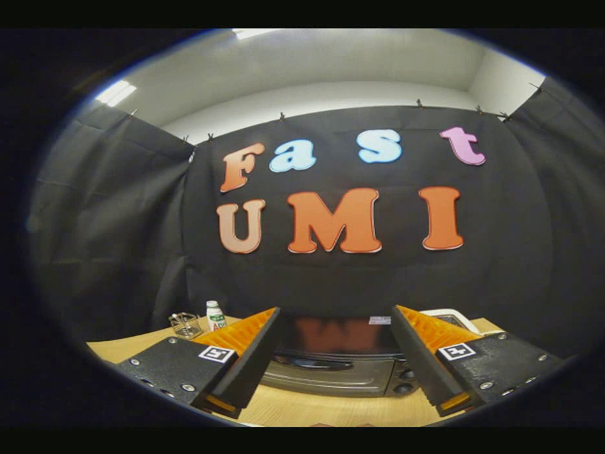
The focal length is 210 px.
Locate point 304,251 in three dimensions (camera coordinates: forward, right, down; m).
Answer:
(0.875, 0.007, 0.117)

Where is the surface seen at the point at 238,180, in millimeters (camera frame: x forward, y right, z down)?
(1039, -337, -274)

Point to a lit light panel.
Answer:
(116, 92)

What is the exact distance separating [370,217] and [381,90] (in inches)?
55.11

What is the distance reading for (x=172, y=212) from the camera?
3.503ft

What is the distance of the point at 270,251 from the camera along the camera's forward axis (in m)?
0.932

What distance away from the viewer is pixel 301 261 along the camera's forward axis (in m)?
0.877

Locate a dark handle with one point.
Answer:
[310, 364]

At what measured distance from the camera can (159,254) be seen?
3.129 ft

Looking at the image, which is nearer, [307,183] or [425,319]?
[425,319]

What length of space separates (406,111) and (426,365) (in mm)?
1079

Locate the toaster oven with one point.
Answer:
(338, 371)

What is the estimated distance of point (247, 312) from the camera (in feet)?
3.150

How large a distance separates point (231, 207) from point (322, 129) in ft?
2.015

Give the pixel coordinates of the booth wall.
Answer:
[111,241]

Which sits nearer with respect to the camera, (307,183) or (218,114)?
(307,183)

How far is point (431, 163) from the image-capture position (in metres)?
0.715

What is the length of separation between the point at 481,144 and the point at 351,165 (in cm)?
63.2

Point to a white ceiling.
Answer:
(306, 65)

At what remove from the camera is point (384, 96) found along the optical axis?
50.74 inches

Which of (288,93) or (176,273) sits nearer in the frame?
(176,273)

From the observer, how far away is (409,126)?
0.759m

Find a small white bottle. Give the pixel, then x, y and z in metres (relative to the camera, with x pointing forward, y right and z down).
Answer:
[214,315], at (0.551, -0.276, 0.295)
